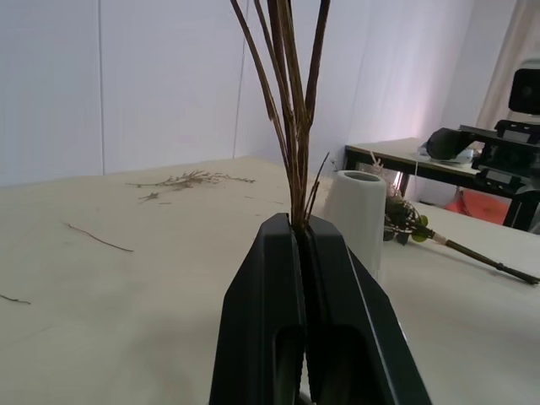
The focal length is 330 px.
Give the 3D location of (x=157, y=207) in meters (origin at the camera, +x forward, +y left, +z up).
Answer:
(0.539, 0.183, -0.009)

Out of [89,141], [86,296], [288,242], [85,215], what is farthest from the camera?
[89,141]

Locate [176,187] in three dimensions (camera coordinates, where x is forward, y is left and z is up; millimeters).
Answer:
(653, 183, 29)

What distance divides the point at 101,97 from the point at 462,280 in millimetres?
681

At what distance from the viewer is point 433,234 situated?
1.692 feet

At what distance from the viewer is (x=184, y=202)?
1.890 ft

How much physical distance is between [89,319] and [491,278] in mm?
490

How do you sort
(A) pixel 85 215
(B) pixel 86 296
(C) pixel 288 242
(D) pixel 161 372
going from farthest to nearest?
(A) pixel 85 215
(B) pixel 86 296
(D) pixel 161 372
(C) pixel 288 242

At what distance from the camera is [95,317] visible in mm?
285

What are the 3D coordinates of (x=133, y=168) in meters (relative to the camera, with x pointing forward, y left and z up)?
(0.737, 0.303, 0.076)

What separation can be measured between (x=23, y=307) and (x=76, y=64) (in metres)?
0.468

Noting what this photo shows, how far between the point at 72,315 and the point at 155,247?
0.140m

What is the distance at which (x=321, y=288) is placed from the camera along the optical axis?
0.065 m

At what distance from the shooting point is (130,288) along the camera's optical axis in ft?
1.089

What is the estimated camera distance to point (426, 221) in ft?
1.709

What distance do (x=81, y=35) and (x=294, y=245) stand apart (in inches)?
26.49

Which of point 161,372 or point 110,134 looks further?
point 110,134

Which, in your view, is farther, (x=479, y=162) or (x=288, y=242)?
(x=479, y=162)

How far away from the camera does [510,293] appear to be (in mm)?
424

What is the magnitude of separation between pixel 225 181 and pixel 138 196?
0.697 feet

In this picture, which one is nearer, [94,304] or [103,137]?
[94,304]

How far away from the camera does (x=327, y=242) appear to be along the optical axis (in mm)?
76

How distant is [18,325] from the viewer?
0.264 metres
